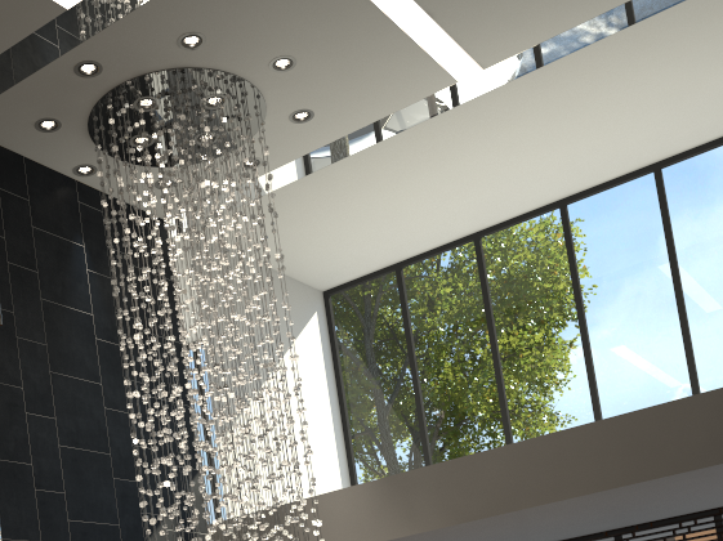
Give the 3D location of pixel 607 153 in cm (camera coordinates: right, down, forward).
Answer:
(209, -92, 1054)

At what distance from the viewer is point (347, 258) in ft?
38.2

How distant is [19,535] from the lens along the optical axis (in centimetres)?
730

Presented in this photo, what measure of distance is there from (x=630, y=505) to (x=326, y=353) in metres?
4.16

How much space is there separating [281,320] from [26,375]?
380 centimetres

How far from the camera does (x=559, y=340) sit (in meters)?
10.9

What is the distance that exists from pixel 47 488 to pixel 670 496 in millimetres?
4707

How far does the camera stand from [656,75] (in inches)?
373

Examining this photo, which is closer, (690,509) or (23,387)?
(23,387)

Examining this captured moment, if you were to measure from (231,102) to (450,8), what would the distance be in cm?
164

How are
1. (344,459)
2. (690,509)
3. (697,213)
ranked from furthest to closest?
1. (344,459)
2. (697,213)
3. (690,509)

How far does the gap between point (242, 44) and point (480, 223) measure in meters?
3.99

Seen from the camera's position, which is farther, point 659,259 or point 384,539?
point 659,259

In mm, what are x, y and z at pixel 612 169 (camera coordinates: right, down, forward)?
(2209, -817, 10849)

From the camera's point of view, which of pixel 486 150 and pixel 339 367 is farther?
pixel 339 367

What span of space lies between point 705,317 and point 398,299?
3048 millimetres

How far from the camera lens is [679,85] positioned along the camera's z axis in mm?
9683

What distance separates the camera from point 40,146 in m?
8.71

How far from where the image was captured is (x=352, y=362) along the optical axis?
39.3 ft

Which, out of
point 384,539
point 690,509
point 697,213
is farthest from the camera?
point 697,213

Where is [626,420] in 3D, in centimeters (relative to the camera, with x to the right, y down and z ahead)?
(185, 103, 798)

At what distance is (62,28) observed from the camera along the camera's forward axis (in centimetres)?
755

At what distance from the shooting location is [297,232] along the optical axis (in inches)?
428
